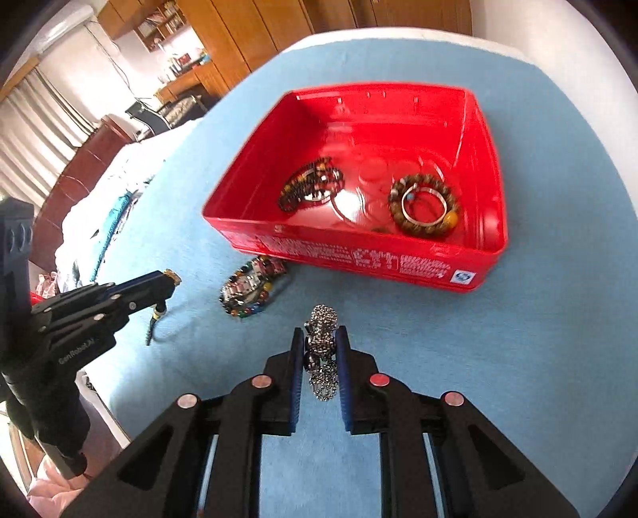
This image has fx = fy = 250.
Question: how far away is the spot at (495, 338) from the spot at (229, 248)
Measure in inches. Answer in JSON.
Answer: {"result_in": 10.8}

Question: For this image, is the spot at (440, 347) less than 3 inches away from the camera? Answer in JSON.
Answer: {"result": false}

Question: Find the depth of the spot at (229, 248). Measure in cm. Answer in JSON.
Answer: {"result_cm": 25.8}

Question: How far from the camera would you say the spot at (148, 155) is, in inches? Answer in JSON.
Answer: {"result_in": 48.6}

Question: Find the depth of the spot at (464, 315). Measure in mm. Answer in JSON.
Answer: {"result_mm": 166}

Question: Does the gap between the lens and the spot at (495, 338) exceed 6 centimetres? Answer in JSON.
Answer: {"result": true}

